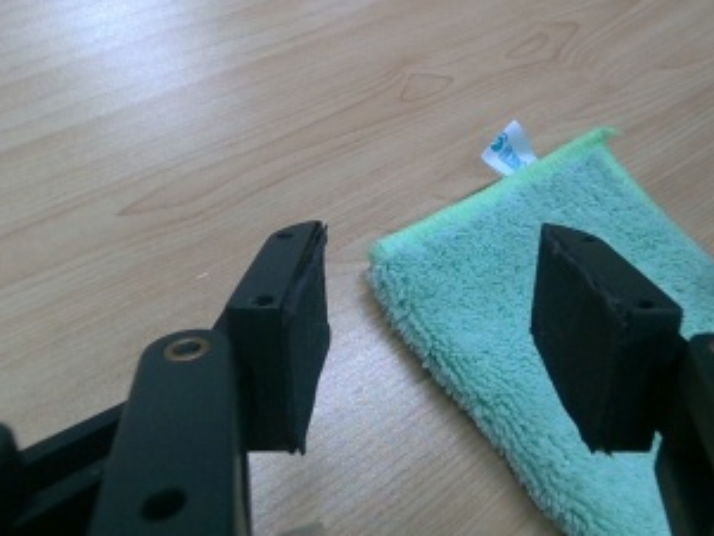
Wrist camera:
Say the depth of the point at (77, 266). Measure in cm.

17.3 cm

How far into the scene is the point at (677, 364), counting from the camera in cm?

7.1 cm

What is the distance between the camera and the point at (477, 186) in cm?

20.9 cm

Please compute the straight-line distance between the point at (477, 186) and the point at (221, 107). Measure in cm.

11.0 cm

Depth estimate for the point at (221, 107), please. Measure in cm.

21.6 cm

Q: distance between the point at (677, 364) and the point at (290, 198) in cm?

14.9 cm

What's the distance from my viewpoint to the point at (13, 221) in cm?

17.9 cm

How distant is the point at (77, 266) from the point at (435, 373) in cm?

12.0 cm

